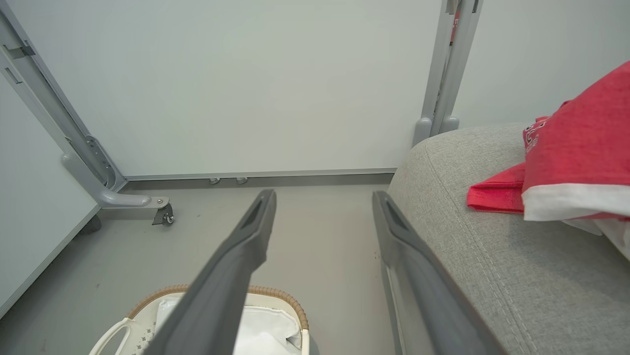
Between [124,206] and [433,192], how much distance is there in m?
0.801

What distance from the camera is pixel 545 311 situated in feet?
0.548

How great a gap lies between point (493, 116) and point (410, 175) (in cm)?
42.8

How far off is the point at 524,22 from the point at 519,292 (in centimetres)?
56.8

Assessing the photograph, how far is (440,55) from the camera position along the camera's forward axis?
0.529 m

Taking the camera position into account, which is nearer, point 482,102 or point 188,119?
point 482,102

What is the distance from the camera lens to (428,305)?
2.36 inches

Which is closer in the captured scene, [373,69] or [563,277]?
[563,277]

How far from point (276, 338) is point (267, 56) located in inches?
22.37

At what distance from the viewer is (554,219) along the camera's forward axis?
0.166 meters

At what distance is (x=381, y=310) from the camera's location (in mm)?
484

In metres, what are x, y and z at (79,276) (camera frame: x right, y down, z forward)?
(-0.615, 0.261, 0.607)

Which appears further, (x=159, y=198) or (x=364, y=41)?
(x=159, y=198)

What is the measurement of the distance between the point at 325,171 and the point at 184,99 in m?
0.431

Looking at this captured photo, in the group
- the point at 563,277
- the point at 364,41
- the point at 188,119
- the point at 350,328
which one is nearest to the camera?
the point at 563,277

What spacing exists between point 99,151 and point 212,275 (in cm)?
91.4

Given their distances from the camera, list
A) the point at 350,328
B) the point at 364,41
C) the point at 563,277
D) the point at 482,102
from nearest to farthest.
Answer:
1. the point at 563,277
2. the point at 350,328
3. the point at 364,41
4. the point at 482,102

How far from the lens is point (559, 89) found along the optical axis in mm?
546

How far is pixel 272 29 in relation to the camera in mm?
512

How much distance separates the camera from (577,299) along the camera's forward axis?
6.37 inches

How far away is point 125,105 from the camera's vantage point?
0.638 metres

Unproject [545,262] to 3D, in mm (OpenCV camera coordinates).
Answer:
(186, 69, 187)

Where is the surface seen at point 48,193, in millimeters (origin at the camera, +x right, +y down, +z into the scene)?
(-645, 40, 559)
